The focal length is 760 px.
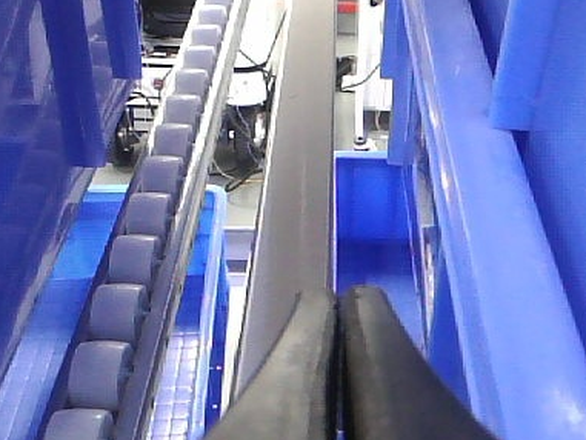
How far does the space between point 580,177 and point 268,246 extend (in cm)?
24.3

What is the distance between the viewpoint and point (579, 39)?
15.0cm

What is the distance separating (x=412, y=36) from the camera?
25.8 centimetres

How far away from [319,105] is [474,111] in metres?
0.292

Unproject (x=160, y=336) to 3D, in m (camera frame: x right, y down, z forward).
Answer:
(-0.064, 0.056, 0.383)

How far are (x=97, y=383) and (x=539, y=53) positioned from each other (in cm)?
24.8

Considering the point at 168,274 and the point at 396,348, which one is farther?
the point at 168,274

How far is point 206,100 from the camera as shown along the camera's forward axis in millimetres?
529

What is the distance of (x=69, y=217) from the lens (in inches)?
16.91

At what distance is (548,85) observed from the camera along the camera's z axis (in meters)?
0.170

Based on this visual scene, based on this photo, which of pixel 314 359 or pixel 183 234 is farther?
pixel 183 234

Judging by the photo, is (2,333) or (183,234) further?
(183,234)

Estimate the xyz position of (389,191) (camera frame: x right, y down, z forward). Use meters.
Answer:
(0.135, -0.039, 1.053)

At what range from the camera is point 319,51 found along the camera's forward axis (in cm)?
54.3

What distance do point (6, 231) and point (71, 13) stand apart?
0.110m

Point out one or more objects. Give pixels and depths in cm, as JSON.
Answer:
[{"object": "roller track", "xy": [140, 273], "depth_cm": 39.8}]

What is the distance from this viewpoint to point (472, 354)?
14.1 cm

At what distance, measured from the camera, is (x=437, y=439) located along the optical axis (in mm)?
77
